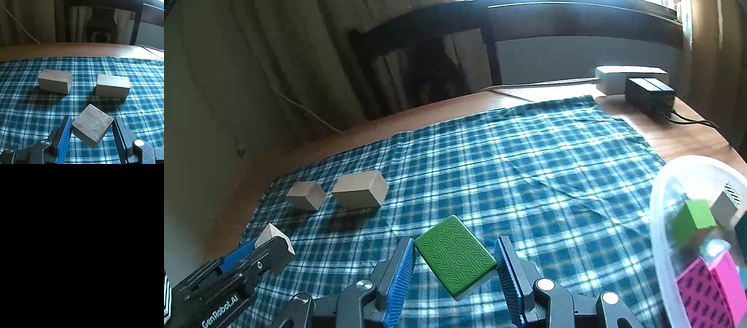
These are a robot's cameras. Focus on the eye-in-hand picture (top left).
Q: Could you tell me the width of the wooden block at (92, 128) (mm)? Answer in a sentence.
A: My estimate is 31mm.
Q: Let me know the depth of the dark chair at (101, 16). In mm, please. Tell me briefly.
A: About 547mm from the camera.
